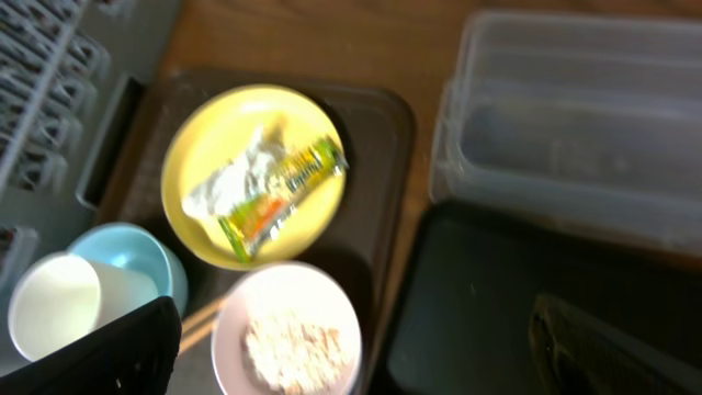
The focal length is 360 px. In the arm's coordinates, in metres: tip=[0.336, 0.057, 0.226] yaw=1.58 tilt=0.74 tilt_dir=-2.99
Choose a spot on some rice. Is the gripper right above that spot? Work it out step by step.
Rice: at (298, 358)
Where the gripper would land: (383, 313)
Error right in the image ~ -0.071 m
Error up in the image ~ -0.037 m
Image right, in the arm's axes = (cos(yaw), sin(yaw)) = (cos(1.58), sin(1.58)) = (-0.009, 1.000)
Image up, in the arm's axes = (-sin(yaw), cos(yaw)) = (-1.000, -0.009)
Move = error right * image right + error up * image up = -0.071 * (-0.009, 1.000) + (-0.037) * (-1.000, -0.009) = (0.038, -0.071) m
Target = tip + move = (0.336, 0.057) + (0.038, -0.071) = (0.374, -0.014) m
Distance to move = sqrt(0.038**2 + (-0.071)**2) = 0.081 m
Lined up (within 0.02 m)? 0.081 >= 0.02, so no
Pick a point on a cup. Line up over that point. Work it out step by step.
Cup: at (74, 294)
Where the gripper would land: (383, 313)
Error right in the image ~ -0.233 m
Error up in the image ~ 0.012 m
Image right, in the arm's axes = (cos(yaw), sin(yaw)) = (cos(1.58), sin(1.58)) = (-0.009, 1.000)
Image up, in the arm's axes = (-sin(yaw), cos(yaw)) = (-1.000, -0.009)
Move = error right * image right + error up * image up = -0.233 * (-0.009, 1.000) + 0.012 * (-1.000, -0.009) = (-0.010, -0.233) m
Target = tip + move = (0.336, 0.057) + (-0.010, -0.233) = (0.326, -0.176) m
Distance to move = sqrt((-0.010)**2 + (-0.233)**2) = 0.233 m
Lined up before the move (within 0.02 m)? 0.233 >= 0.02, so no
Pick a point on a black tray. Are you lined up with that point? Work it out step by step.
Black tray: at (369, 113)
Where the gripper would land: (383, 313)
Error right in the image ~ -0.010 m
Error up in the image ~ 0.195 m
Image right, in the arm's axes = (cos(yaw), sin(yaw)) = (cos(1.58), sin(1.58)) = (-0.009, 1.000)
Image up, in the arm's axes = (-sin(yaw), cos(yaw)) = (-1.000, -0.009)
Move = error right * image right + error up * image up = -0.010 * (-0.009, 1.000) + 0.195 * (-1.000, -0.009) = (-0.195, -0.012) m
Target = tip + move = (0.336, 0.057) + (-0.195, -0.012) = (0.141, 0.045) m
Distance to move = sqrt((-0.195)**2 + (-0.012)**2) = 0.195 m
Lined up (within 0.02 m)? 0.195 >= 0.02, so no
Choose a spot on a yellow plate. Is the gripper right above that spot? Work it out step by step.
Yellow plate: at (215, 133)
Where the gripper would land: (383, 313)
Error right in the image ~ -0.170 m
Error up in the image ~ 0.178 m
Image right, in the arm's axes = (cos(yaw), sin(yaw)) = (cos(1.58), sin(1.58)) = (-0.009, 1.000)
Image up, in the arm's axes = (-sin(yaw), cos(yaw)) = (-1.000, -0.009)
Move = error right * image right + error up * image up = -0.170 * (-0.009, 1.000) + 0.178 * (-1.000, -0.009) = (-0.176, -0.172) m
Target = tip + move = (0.336, 0.057) + (-0.176, -0.172) = (0.160, -0.115) m
Distance to move = sqrt((-0.176)**2 + (-0.172)**2) = 0.246 m
Lined up (within 0.02 m)? 0.246 >= 0.02, so no
